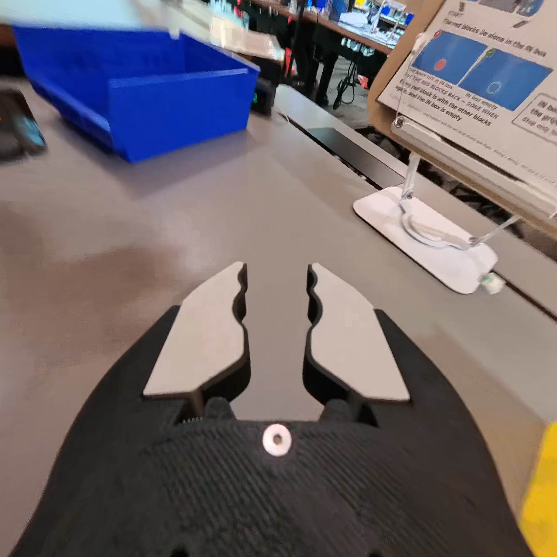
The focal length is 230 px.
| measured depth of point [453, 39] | 10.0 in. |
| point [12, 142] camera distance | 12.2 in. |
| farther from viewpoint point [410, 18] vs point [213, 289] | Point [410, 18]. |
